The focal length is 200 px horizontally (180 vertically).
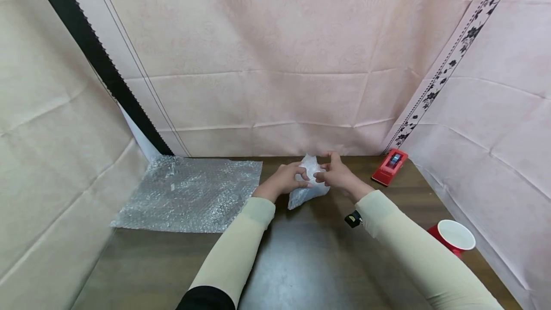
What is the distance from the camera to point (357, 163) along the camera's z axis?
2.699 ft

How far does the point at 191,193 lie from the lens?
0.663 m

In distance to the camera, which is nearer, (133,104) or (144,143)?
(133,104)

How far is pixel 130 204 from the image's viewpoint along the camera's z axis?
62.3 centimetres

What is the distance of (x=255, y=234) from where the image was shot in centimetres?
43.2

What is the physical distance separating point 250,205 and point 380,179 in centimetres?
47.7

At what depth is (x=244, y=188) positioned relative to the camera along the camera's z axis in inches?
26.56

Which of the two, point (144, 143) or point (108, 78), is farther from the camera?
point (144, 143)

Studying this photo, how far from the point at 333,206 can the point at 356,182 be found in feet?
0.724

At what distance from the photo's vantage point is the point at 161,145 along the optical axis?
72.0 cm

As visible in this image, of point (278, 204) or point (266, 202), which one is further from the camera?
point (278, 204)

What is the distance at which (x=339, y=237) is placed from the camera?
1.884 ft

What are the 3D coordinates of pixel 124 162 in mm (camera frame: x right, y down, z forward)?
(-466, 24, 623)

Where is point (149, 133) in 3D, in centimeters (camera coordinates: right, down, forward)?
(-41.7, -7.7, 66.8)

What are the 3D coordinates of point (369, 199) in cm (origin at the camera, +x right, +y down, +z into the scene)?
(18.7, 9.9, 41.4)

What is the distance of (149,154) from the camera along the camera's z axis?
0.724 m

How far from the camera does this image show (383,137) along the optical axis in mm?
752

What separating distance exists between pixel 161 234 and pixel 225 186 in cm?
22.6

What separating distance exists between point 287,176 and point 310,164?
0.132m

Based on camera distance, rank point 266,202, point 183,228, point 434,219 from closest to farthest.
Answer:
1. point 266,202
2. point 183,228
3. point 434,219

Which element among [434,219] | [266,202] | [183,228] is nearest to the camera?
[266,202]

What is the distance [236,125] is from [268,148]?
0.163 meters

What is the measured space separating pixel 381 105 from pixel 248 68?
17.41 inches
